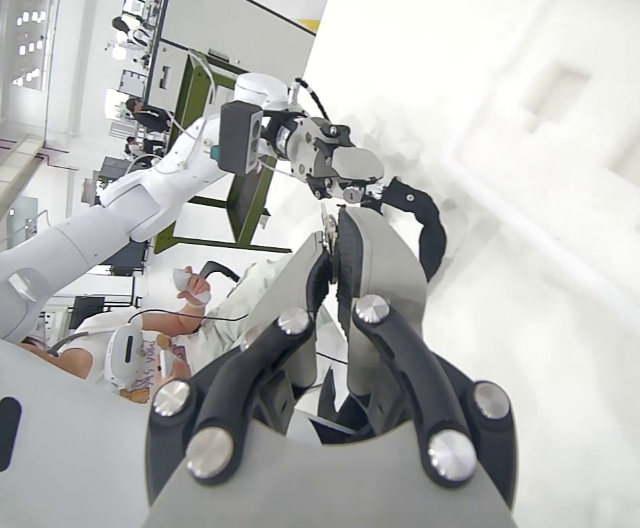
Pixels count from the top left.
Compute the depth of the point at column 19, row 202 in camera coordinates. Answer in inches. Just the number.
217.9

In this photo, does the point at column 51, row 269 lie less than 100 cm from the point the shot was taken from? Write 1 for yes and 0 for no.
1

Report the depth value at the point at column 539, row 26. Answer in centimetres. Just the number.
23.2

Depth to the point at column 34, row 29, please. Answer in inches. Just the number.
184.4

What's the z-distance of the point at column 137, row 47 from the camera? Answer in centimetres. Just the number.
489.0

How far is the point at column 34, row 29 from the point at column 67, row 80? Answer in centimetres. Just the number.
83.5

